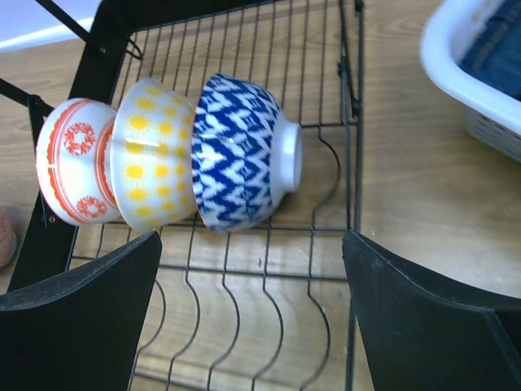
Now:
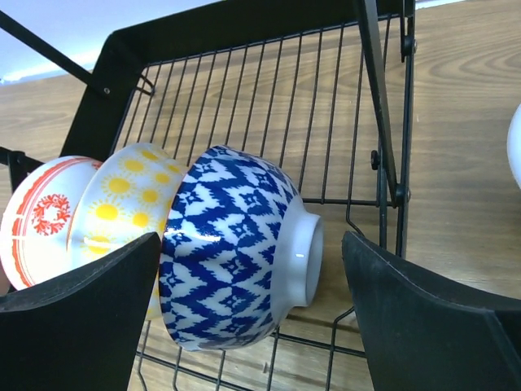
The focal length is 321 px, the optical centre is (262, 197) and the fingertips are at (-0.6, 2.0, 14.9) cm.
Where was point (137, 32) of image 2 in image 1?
out of view
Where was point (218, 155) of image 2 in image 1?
[217, 87]
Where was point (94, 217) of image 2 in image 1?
[129, 125]
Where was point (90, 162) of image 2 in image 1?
[103, 102]
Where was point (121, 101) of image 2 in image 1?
[113, 63]
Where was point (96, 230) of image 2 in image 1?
[131, 135]
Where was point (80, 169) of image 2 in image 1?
[97, 105]
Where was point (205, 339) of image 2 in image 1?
[224, 205]
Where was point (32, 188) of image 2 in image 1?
[60, 118]
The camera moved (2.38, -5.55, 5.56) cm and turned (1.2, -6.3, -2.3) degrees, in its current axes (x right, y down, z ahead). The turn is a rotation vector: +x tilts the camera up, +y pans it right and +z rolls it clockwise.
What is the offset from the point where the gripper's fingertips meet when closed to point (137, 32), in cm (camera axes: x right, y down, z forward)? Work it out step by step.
Match in image 1: out of view, so can't triangulate
Depth by eye ≈ 30.8 cm
Right of the camera ≈ -12.1 cm
Down from the camera ≈ -16.0 cm
Offset = (right, down, depth) - fingertips = (-12.1, -16.0, 30.8) - (-0.6, 2.0, 14.9) = (-11.5, -18.0, 15.9) cm
Is that point where the fingertips would close? no
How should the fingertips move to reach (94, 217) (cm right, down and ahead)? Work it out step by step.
Match in image 1: (129, 125)
Lens distortion: small
With the camera's turn undone = (129, 125) rotated by (-1.2, 6.3, 2.3) degrees = (172, 130)
Disparity in y = 130 - 217 = -87 px
Pixels from centre = 130 - 197 = -67 px
Depth = (focal length × move down - pixels from centre × move ahead) / disparity = (321 × (-5.55) - (-67) × 5.56) / (-87) = (-1781.55 - (-372.52)) / (-87) = -1409.03 / (-87) = 16.2 cm
Right of the camera = (x - centre x) × depth / focal length = (94 - 262) × 16.2 / 321 = -8.5 cm
Down from the camera = (y - centre y) × depth / focal length = (217 - 197) × 16.2 / 321 = 1.0 cm
Offset = (right, down, depth) - fingertips = (-8.5, 1.0, 16.2) - (-0.6, 2.0, 14.9) = (-7.9, -1.0, 1.3) cm
Is that point where the fingertips would close? no
